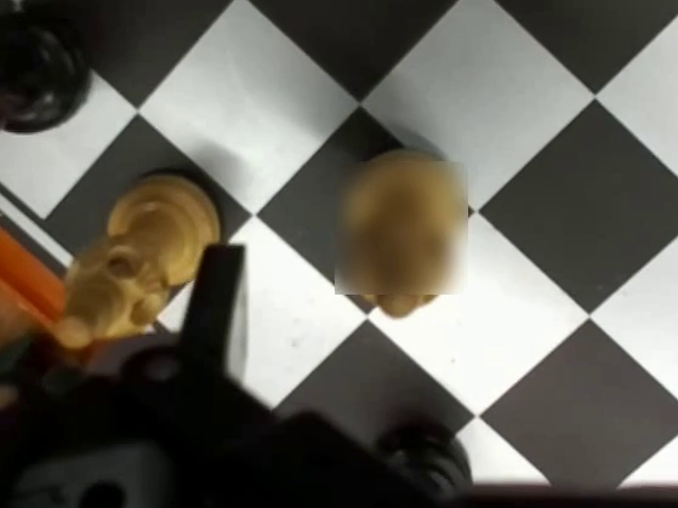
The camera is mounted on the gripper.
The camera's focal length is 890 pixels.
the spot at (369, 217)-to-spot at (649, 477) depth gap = 5.4 cm
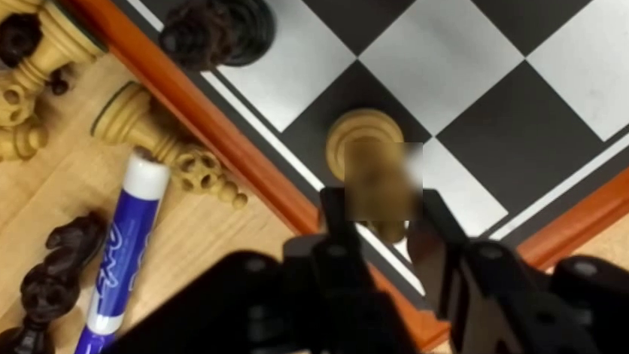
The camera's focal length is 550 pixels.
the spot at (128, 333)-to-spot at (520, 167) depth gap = 10.5 cm
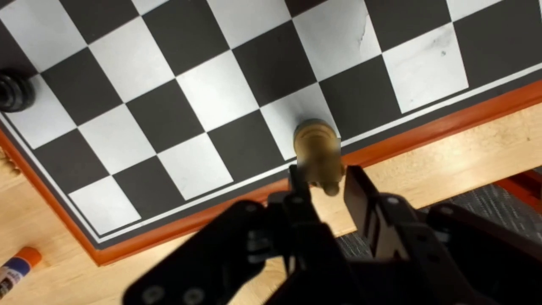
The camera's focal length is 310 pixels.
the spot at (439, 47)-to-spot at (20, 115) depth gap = 3.0 cm
